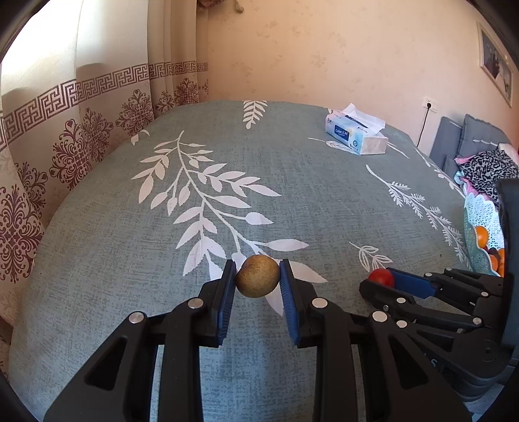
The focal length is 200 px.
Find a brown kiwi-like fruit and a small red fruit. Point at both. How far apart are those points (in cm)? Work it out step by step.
Brown kiwi-like fruit: pixel (258, 274), depth: about 11.0 cm
Small red fruit: pixel (382, 276), depth: about 14.3 cm
Difference in the image plane: about 11.0 cm
Depth difference = 14.3 - 11.0 = 3.3 cm
Straight-line distance = sqrt(difference in the image plane^2 + depth difference^2) = sqrt(11.0^2 + 3.3^2) = 11.5 cm
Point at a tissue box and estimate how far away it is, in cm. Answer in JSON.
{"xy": [348, 130], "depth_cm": 34.9}
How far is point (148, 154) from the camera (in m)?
0.295
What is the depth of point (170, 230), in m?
0.194
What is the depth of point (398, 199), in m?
0.253
